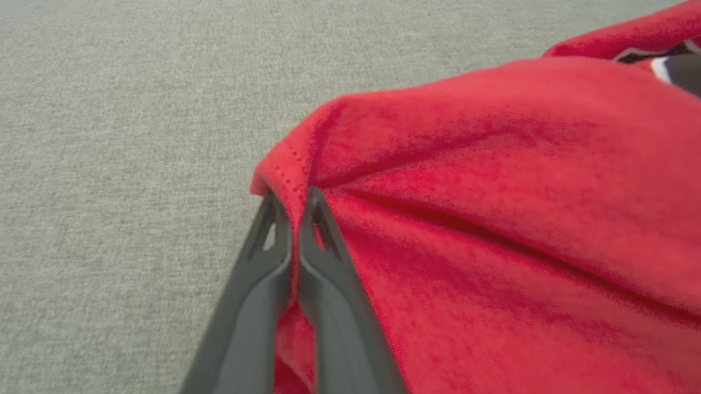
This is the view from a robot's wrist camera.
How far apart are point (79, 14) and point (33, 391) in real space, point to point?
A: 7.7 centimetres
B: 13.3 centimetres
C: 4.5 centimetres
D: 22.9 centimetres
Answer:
D: 22.9 centimetres
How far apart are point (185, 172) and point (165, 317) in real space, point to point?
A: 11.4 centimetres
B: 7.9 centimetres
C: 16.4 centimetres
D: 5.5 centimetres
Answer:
D: 5.5 centimetres
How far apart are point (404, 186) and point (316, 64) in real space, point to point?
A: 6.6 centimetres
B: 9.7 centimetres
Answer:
B: 9.7 centimetres
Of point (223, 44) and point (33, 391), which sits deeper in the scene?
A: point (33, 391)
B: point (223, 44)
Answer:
B: point (223, 44)
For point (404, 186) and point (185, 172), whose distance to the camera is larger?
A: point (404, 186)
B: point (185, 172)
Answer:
B: point (185, 172)
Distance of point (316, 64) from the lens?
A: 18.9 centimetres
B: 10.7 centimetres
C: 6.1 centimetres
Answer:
A: 18.9 centimetres
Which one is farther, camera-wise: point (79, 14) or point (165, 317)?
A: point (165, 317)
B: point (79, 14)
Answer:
B: point (79, 14)
